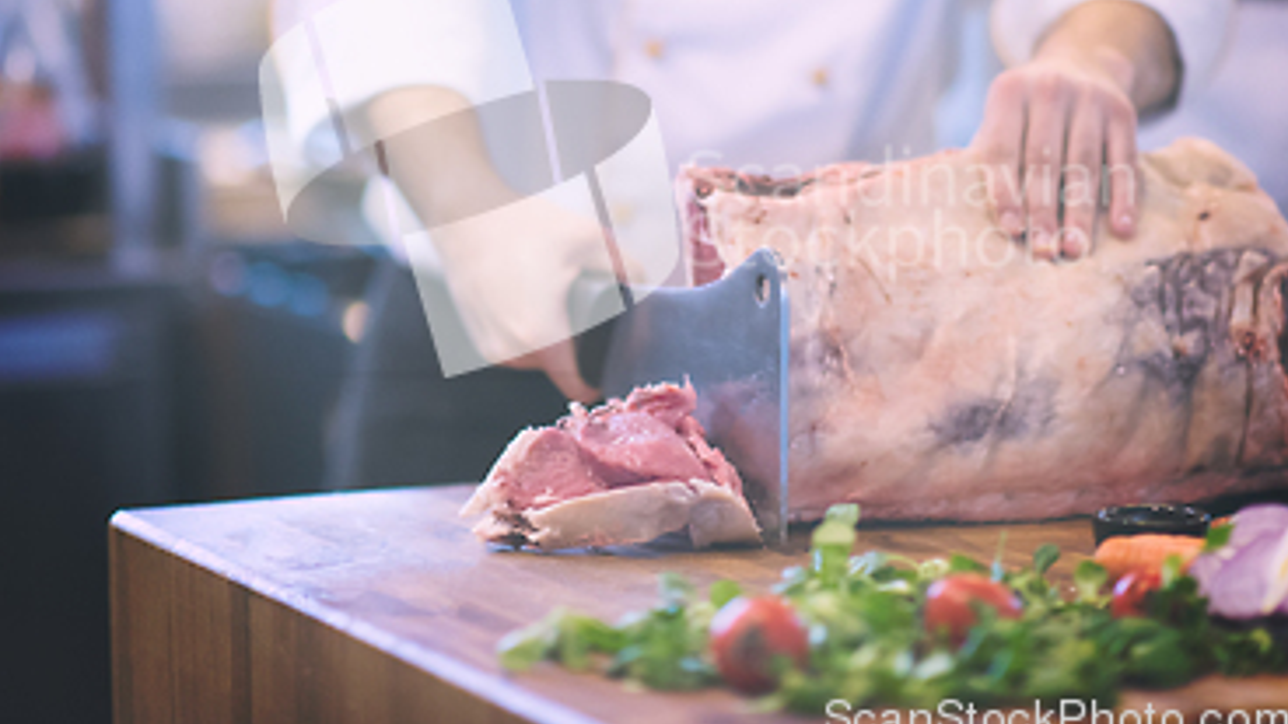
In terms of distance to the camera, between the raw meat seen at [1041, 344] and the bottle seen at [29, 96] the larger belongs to the bottle.
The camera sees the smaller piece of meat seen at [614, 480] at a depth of 1.3 m.
